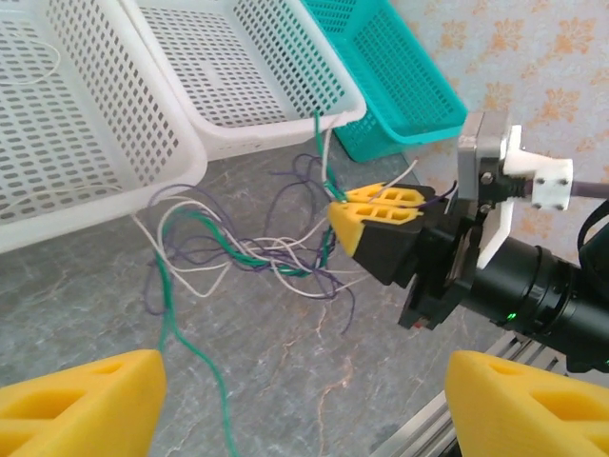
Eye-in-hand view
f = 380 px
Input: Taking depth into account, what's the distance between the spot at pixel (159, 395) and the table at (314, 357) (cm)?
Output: It's about 34.3 cm.
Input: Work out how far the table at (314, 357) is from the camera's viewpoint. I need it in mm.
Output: It's about 416 mm away.
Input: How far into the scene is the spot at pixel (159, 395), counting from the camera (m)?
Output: I'd estimate 0.092 m.
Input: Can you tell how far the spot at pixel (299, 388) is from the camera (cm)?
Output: Close to 39.1 cm.
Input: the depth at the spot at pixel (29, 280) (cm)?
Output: Somewhere near 31.6 cm.
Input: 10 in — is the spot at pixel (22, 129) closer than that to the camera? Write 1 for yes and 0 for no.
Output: 0
